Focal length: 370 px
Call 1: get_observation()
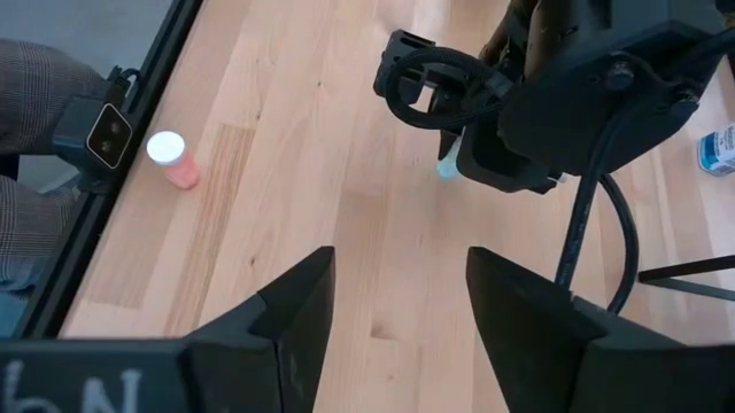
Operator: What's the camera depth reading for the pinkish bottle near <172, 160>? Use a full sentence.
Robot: From where the picture was taken, the pinkish bottle near <172, 160> is about 27.9 centimetres away.
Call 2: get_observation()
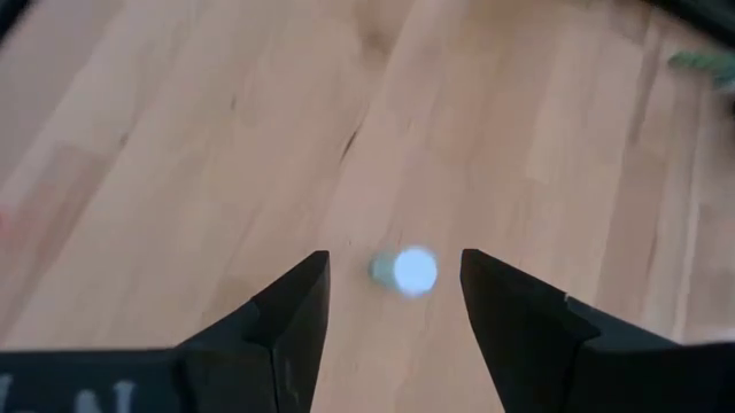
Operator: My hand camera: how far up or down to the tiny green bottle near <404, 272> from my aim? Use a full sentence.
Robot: Looking through the wrist camera, the vertical separation between the gripper's forward line and the tiny green bottle near <404, 272> is 5.5 centimetres down.
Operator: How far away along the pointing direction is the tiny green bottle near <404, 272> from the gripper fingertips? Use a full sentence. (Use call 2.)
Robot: For the fingertips to be even with the tiny green bottle near <404, 272>, the arm must advance 8.9 centimetres.
